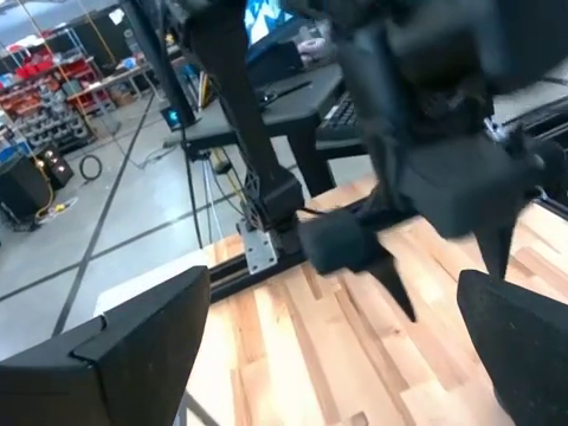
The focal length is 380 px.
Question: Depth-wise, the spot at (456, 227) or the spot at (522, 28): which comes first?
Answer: the spot at (522, 28)

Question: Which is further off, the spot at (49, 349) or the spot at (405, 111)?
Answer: the spot at (405, 111)

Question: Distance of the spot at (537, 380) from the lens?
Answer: about 74 millimetres

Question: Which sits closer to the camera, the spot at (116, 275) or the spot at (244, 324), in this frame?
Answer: the spot at (244, 324)

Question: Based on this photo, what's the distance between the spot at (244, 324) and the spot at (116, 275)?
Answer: about 2249 millimetres

